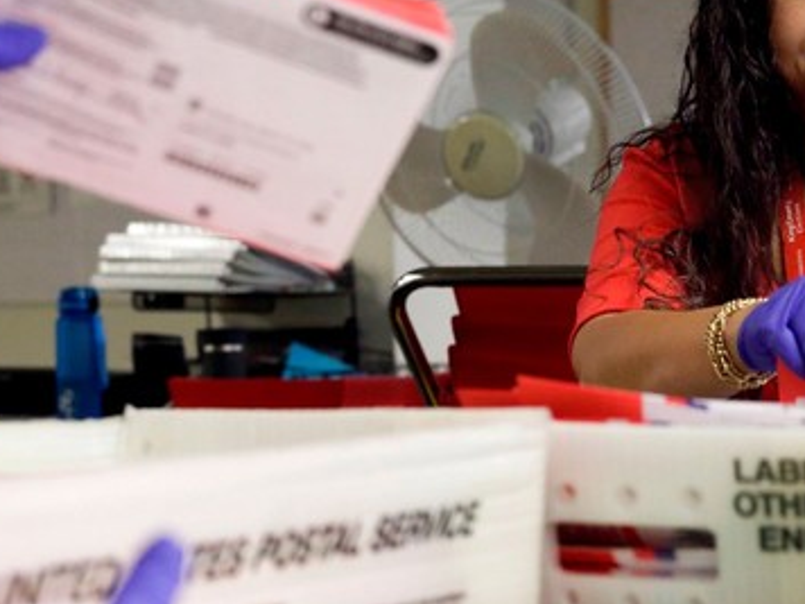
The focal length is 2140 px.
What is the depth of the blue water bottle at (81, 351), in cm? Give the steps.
Opposite edges: (82, 285), (81, 419)
Actual size ≈ 24.2 cm
Apparent size = √((82 - 81)² + (419 - 285)²) = 134 px
Depth = focal length · actual size / apparent size = 2140 · 24.2 / 134 = 386.5 cm
